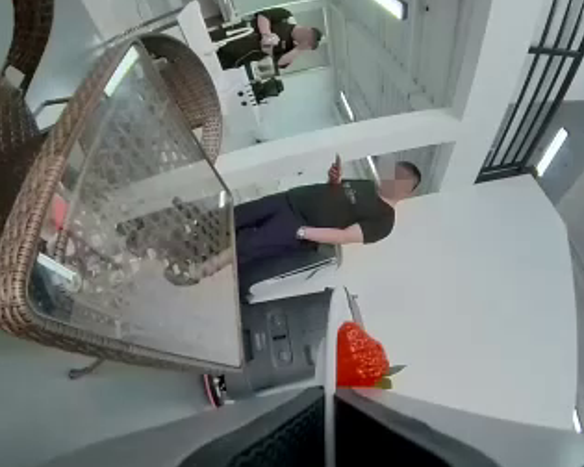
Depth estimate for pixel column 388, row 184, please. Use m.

1.50

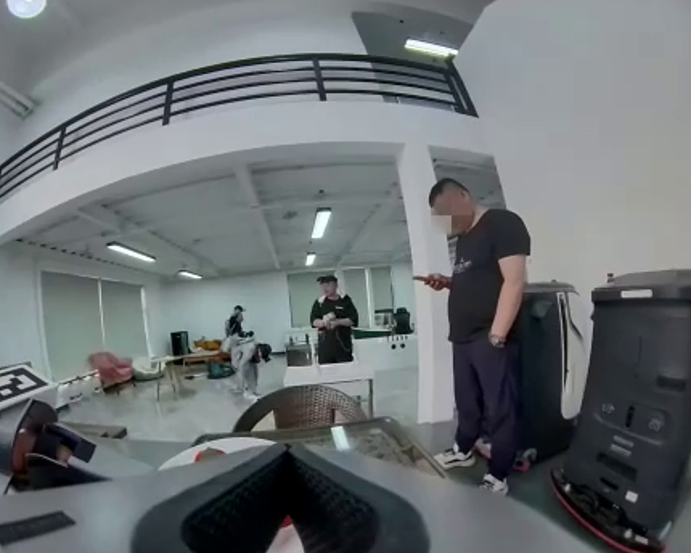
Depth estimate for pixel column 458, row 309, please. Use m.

1.09

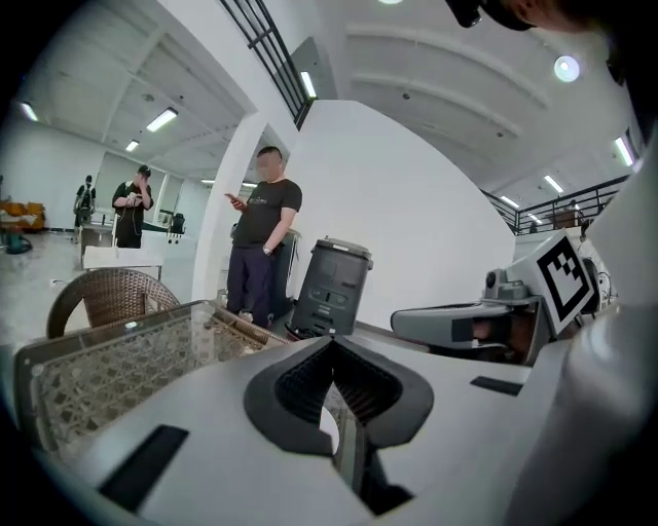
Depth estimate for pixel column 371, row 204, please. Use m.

1.96

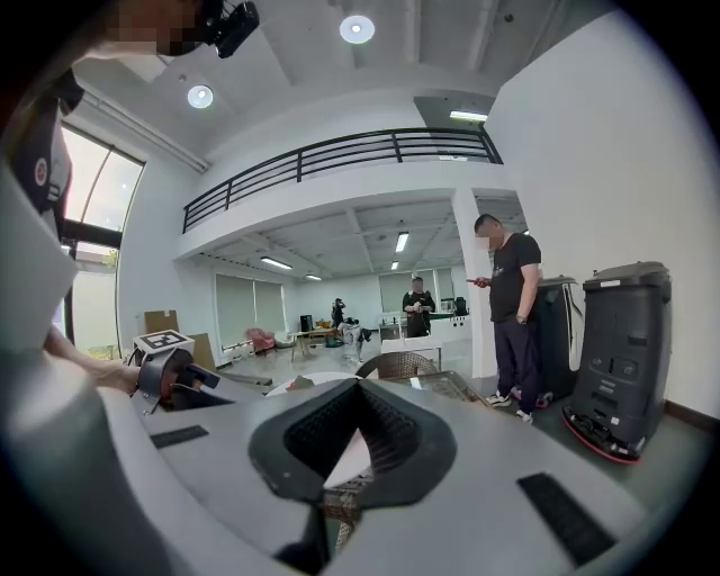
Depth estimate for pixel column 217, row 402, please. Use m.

0.12

